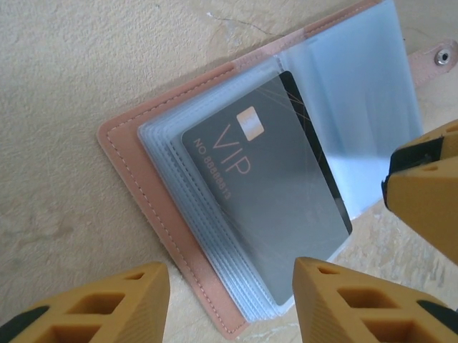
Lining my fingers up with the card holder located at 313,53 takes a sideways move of 39 mm right.
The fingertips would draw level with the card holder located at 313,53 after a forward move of 68 mm.
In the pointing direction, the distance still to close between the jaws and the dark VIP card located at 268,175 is 34 mm.
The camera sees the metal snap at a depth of 198 mm.
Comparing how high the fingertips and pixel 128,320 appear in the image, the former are higher.
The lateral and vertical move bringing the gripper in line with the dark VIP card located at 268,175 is 16 mm right and 19 mm up.
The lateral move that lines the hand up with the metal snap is 154 mm right.
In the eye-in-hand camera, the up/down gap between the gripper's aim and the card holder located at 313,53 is 64 mm up.
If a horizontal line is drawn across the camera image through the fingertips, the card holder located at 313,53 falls above it.
